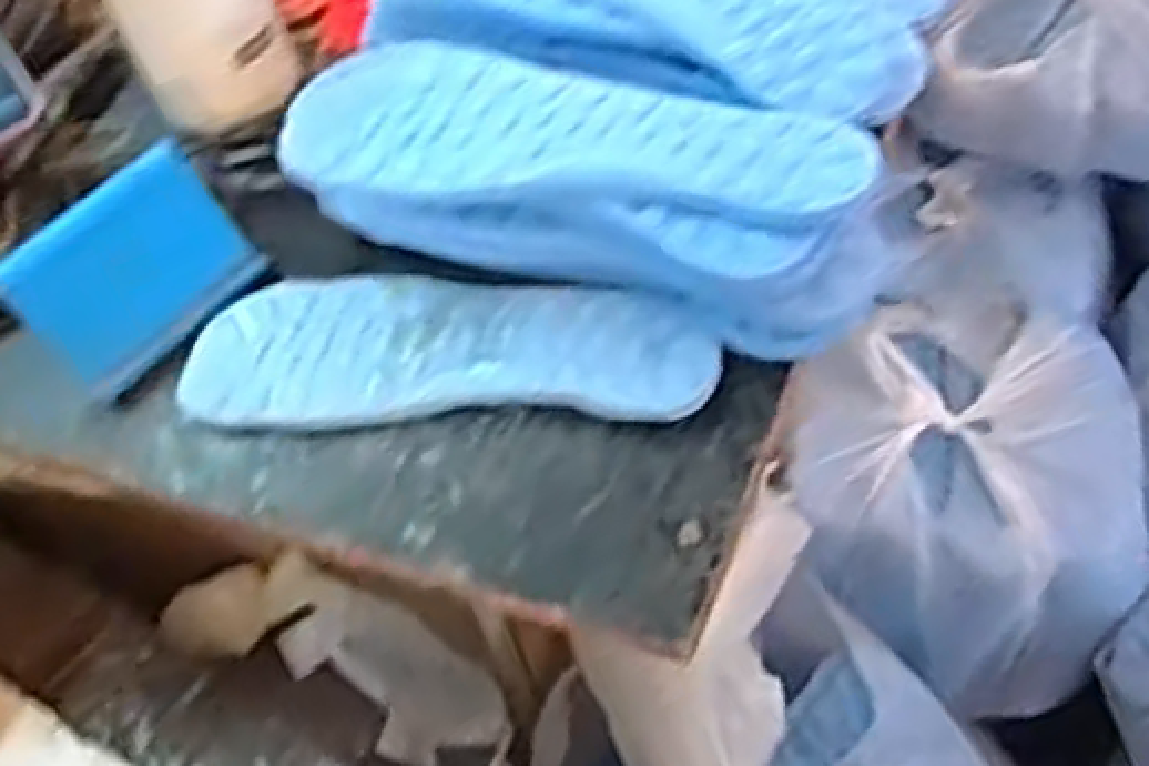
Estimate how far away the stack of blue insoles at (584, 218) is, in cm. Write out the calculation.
Edge pixels: (277, 140), (883, 261)
Real size ≈ 27.7 cm
Size in the image = √((883 − 277)² + (261 − 140)²) = 618 px
Focal length ≈ 1290 px
Depth = focal length × real size ÷ size in the image = 1290 × 27.7 ÷ 618 = 57.8 cm
